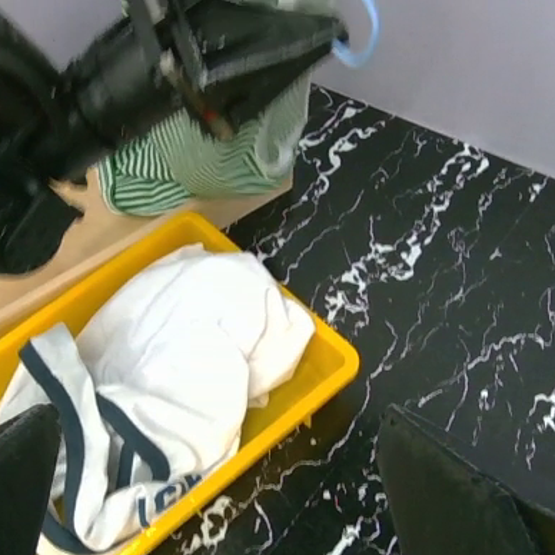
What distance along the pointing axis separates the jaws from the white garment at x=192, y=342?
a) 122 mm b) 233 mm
b
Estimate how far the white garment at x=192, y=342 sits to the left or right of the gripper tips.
Left 20 mm
